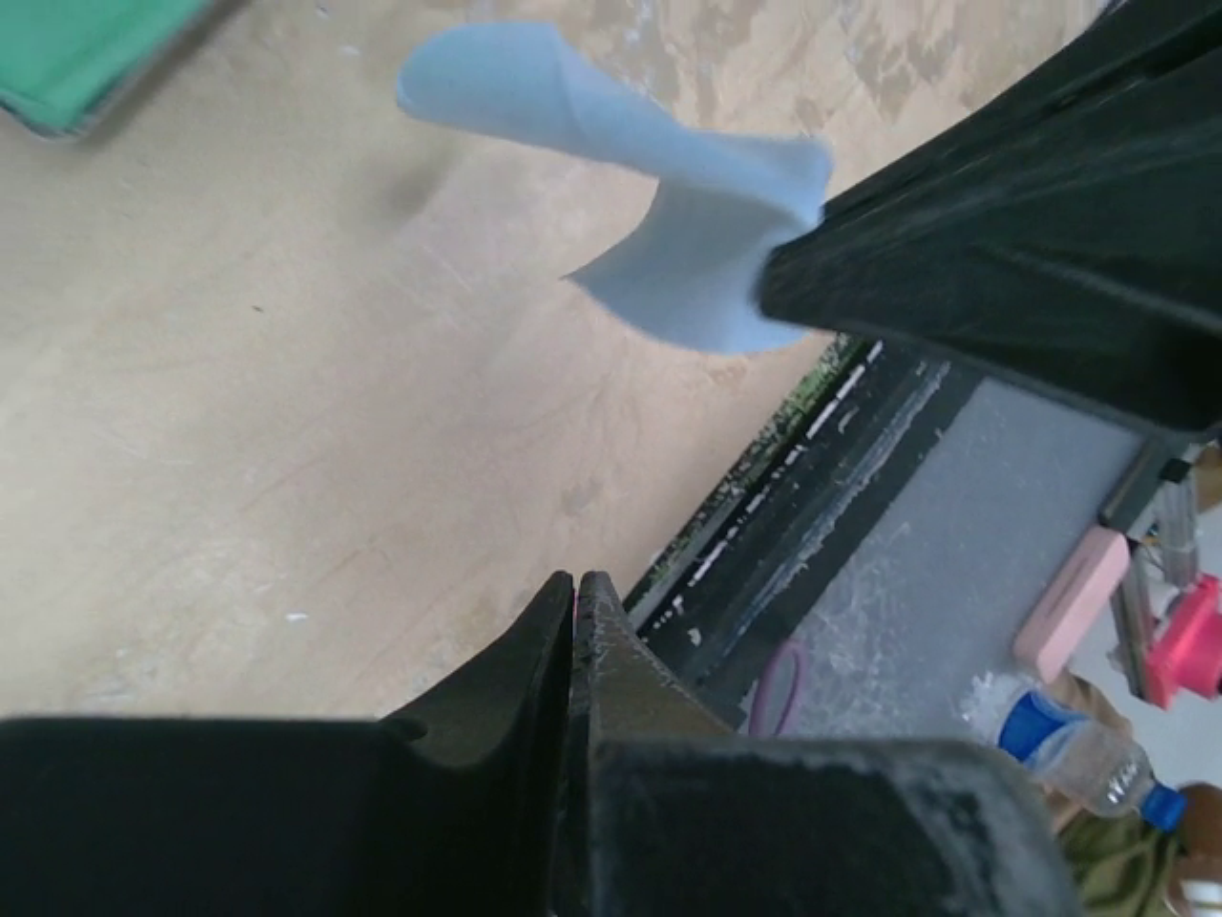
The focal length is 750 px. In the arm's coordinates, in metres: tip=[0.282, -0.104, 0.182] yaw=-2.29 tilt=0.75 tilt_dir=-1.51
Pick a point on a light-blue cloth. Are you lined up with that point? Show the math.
Light-blue cloth: pixel (736, 195)
Where the gripper would land if lowered straight down: (348, 407)
Error right in the image ≈ 0.024 m
Error up in the image ≈ 0.074 m
Image right, in the arm's axes = (cos(yaw), sin(yaw)) = (cos(-2.29), sin(-2.29)) = (-0.659, -0.752)
Image up, in the arm's axes = (-sin(yaw), cos(yaw)) = (0.752, -0.659)
Move = error right × image right + error up × image up = 0.024 × (-0.659, -0.752) + 0.074 × (0.752, -0.659) = (0.040, -0.067) m
Goal = tip + move = (0.282, -0.104) + (0.040, -0.067) = (0.322, -0.171) m
Distance to move = √(0.040² + (-0.067)²) = 0.078 m
Lined up (within 0.02 m)? 0.078 ≥ 0.02, so no
